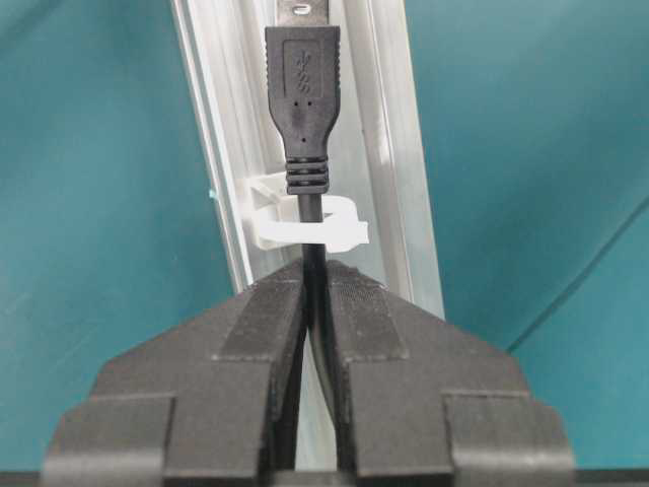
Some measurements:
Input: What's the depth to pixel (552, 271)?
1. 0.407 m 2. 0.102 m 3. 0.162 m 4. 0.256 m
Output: 4. 0.256 m
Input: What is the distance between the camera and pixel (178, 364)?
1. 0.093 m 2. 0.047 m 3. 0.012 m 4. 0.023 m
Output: 1. 0.093 m
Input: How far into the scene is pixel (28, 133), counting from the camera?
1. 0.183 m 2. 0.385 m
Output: 1. 0.183 m
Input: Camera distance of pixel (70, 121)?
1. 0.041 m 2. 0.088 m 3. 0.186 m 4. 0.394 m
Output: 3. 0.186 m
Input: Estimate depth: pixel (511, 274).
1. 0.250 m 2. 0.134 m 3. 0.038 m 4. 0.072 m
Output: 1. 0.250 m
